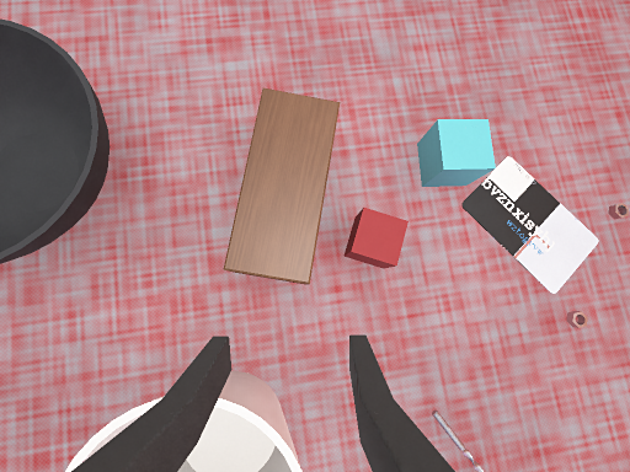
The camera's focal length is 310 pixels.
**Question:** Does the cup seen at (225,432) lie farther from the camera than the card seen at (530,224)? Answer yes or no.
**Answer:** no

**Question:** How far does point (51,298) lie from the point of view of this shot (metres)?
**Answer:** Its depth is about 0.187 metres.

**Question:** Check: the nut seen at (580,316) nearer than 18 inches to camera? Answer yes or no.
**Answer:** yes

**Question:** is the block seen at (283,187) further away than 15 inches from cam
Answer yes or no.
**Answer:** no

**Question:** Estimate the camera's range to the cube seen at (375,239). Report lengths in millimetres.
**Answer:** The camera is 177 millimetres from the cube seen at (375,239).

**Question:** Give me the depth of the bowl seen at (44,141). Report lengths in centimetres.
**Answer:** 19.8 centimetres.

